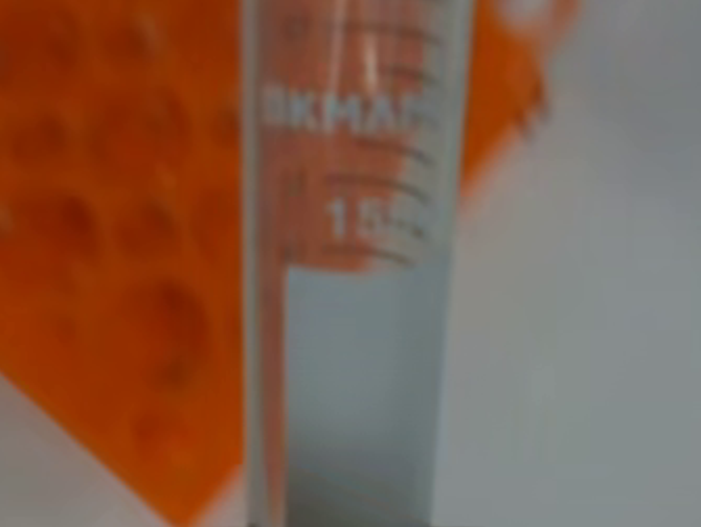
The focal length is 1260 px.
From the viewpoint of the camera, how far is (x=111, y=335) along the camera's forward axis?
31.1 cm

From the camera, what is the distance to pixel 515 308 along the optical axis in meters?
0.371

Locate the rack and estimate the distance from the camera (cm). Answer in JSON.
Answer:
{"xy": [38, 193], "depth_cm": 31.9}

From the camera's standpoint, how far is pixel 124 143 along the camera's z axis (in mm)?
327

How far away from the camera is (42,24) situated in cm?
33.3

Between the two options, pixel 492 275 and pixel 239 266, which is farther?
pixel 492 275

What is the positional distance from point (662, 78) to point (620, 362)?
3.56 inches

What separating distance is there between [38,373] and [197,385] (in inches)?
1.54

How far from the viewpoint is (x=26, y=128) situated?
323mm

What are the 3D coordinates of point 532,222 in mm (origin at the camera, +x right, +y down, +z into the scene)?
(54, -12, 379)

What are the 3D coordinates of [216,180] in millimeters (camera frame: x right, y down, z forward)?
(-35, -21, 325)

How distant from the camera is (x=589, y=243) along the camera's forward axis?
14.86 inches

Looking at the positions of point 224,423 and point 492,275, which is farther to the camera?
point 492,275

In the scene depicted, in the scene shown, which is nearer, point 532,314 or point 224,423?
point 224,423

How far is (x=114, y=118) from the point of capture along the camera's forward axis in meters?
0.328

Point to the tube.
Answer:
(358, 339)

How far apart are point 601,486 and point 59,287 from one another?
160mm

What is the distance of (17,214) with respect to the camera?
12.53 inches

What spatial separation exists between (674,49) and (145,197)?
0.176m
